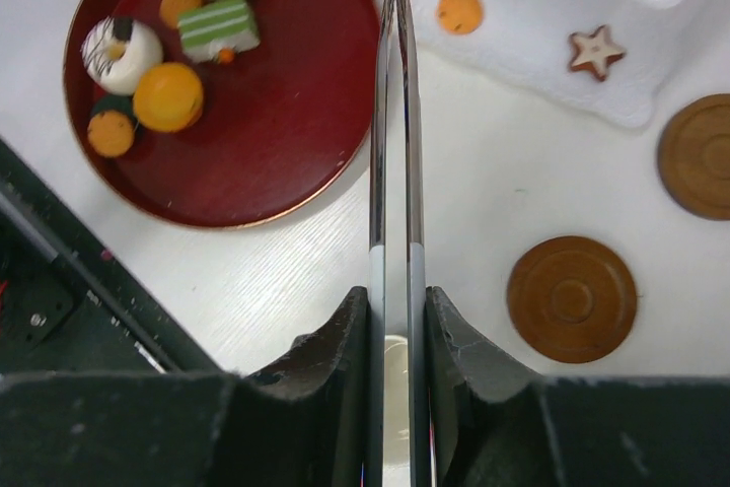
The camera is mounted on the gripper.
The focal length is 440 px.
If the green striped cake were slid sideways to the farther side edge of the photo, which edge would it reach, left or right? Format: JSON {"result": "right"}
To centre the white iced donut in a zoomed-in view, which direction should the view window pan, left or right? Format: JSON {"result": "left"}
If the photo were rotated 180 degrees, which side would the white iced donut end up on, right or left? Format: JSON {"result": "right"}
